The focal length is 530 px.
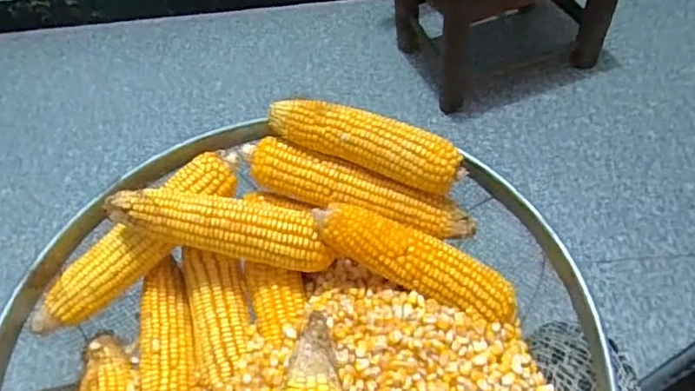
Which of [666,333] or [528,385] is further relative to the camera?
[666,333]

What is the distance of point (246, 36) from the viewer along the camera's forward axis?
1.276 meters

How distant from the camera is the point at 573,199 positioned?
0.950m

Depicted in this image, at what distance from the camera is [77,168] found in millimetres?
1106

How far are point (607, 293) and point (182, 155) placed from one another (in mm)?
687

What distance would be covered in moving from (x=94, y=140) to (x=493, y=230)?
2.796 feet

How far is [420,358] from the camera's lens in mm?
440

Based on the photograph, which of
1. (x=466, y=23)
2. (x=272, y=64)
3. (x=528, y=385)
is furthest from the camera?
(x=272, y=64)

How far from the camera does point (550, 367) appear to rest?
0.476 m

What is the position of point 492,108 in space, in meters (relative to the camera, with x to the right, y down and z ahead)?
(0.299, -0.180, 1.090)

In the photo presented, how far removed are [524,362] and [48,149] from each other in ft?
3.532

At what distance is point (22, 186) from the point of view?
1.085 m

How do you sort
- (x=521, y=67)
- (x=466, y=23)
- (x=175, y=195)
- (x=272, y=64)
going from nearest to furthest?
1. (x=175, y=195)
2. (x=466, y=23)
3. (x=521, y=67)
4. (x=272, y=64)

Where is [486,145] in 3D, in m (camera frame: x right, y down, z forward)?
(0.276, -0.099, 1.044)

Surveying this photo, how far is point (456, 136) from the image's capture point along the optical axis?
106.4 cm

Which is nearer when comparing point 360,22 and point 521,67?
point 521,67

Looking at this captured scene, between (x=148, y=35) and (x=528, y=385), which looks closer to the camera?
(x=528, y=385)

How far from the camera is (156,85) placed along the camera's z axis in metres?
1.228

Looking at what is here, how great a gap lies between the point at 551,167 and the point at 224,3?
890 mm

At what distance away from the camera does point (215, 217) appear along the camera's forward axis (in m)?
0.471

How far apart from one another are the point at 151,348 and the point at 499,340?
31.5 cm

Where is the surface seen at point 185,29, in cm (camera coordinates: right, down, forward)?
(-40.4, -41.5, 131.6)

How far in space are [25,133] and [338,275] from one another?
0.966 metres
